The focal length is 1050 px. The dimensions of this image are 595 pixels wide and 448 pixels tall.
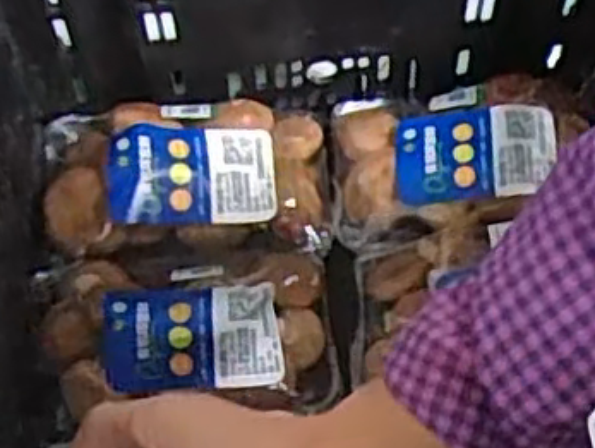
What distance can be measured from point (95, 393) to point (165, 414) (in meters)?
0.122

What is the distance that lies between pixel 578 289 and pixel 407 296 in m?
0.257

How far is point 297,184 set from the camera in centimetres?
67.7

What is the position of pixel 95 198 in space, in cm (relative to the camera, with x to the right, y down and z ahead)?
(-12.3, -1.5, 66.1)

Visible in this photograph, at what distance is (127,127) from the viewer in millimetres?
666

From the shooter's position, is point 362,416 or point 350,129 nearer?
point 362,416

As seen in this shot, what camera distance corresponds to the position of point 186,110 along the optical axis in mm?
689

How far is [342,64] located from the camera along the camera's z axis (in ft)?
2.313

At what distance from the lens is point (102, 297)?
1.979 ft

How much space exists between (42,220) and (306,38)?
20.1 centimetres

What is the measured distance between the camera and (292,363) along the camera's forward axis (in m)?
0.617

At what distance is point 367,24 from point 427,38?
0.137ft

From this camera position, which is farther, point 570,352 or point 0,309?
point 0,309

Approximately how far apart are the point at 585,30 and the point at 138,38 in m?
0.288

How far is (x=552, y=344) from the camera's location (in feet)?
1.221

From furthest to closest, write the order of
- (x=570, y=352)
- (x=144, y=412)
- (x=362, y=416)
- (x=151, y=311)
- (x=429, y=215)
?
(x=429, y=215) → (x=151, y=311) → (x=144, y=412) → (x=362, y=416) → (x=570, y=352)

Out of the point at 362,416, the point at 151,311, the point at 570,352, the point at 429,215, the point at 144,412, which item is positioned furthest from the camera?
the point at 429,215

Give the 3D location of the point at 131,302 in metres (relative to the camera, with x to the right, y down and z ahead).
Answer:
(-0.093, 0.045, 0.599)

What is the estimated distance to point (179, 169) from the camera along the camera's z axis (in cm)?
65.5

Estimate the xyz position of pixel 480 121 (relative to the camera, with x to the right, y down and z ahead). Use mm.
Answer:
(115, -64, 663)

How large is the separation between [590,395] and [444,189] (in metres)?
0.295

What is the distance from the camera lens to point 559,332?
371 mm
